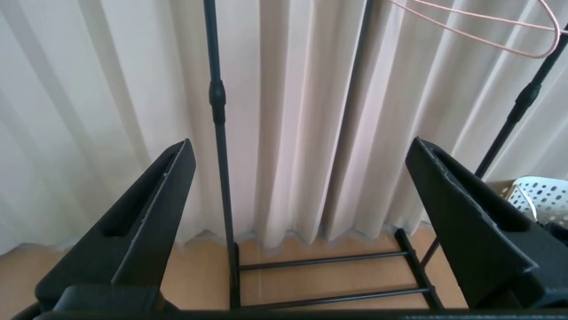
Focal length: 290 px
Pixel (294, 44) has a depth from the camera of 73.9 centimetres.
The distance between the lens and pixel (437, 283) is 117.0 centimetres.
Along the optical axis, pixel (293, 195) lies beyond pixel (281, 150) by 21.3 centimetres.
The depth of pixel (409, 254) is 124.6 centimetres.
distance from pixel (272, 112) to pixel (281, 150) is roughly 13.8 centimetres
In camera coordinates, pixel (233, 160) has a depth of 97.7 centimetres.
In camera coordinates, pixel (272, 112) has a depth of 85.6 centimetres.
